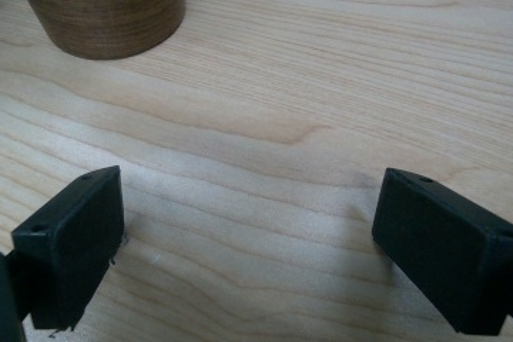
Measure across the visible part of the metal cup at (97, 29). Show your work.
Actual size ~ 5.6 cm
Edge pixels: (44, 29), (175, 29)
Apparent size = 175 - 44 = 131 px
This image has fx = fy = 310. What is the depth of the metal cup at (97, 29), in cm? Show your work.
Depth = focal length * actual size / apparent size = 310 * 5.6 / 131 = 13.3 cm
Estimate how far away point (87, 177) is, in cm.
7.9
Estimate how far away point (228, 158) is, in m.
0.112
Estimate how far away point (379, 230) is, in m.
0.092
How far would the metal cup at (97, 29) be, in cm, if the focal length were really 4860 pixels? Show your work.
Depth = focal length * actual size / apparent size = 4860 * 5.6 / 131 = 207.8 cm
